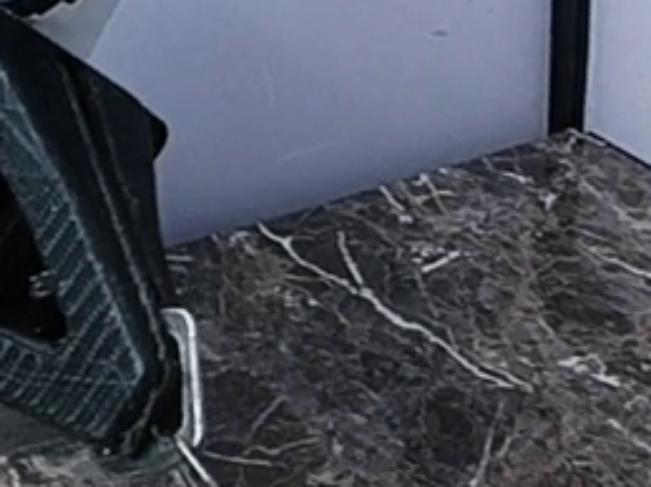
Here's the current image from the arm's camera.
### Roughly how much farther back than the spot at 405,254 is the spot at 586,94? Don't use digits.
one hundred ninety-nine millimetres

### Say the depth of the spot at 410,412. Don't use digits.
five hundred twenty-eight millimetres

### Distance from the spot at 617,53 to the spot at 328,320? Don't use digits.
four hundred twenty-eight millimetres

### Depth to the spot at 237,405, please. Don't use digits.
five hundred forty millimetres

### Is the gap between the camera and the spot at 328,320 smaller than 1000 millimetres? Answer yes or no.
yes

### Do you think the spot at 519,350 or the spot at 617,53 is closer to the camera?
the spot at 519,350

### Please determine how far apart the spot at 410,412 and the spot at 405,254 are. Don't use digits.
one hundred seventy-eight millimetres

